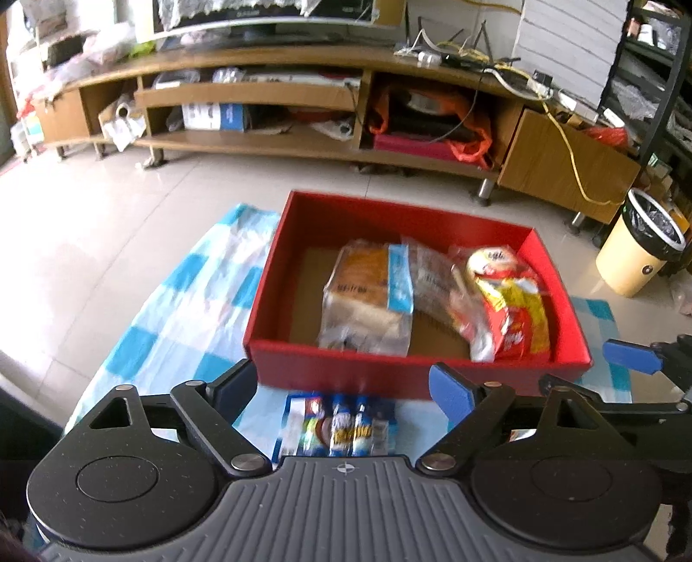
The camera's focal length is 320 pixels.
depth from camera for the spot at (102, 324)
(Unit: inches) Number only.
21.8

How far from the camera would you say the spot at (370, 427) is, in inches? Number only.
8.9

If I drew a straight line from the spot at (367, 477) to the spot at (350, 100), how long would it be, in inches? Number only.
30.6

